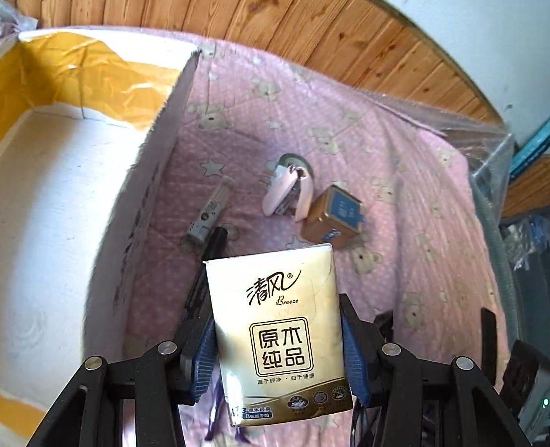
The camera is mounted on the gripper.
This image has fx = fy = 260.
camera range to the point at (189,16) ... 363 millimeters
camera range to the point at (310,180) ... 253 millimeters
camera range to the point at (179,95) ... 165 millimeters
